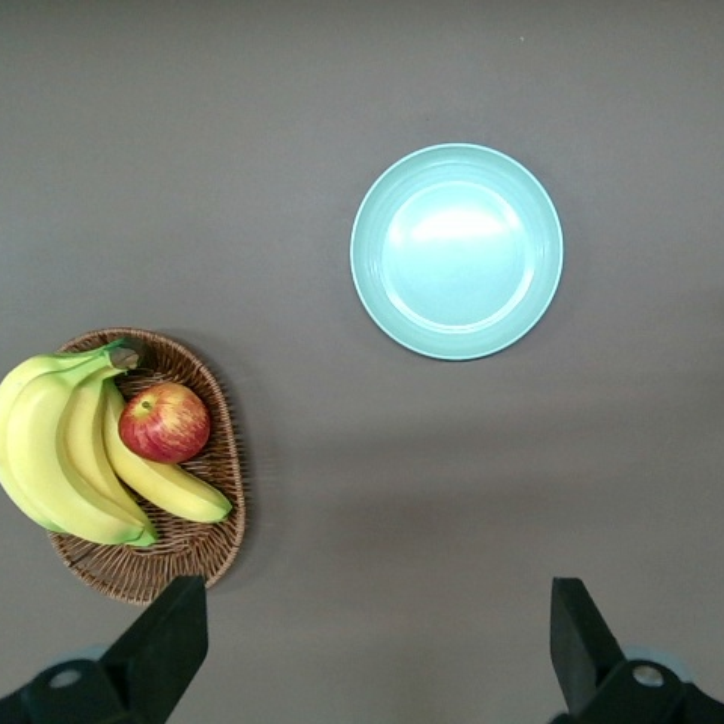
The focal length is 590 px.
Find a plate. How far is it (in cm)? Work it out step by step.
Location: (459, 240)
Edges: (456, 144), (456, 359)
Span in pixels = 359 - 144 = 215 px
Real span ≈ 20.0 cm
Distance = focal length * real span / span in pixels = 590 * 20.0 / 215 = 54.9 cm
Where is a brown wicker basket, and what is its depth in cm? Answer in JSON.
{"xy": [130, 573], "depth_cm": 59.9}
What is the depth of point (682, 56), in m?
0.538
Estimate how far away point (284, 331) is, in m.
0.579
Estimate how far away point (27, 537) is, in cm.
61.3
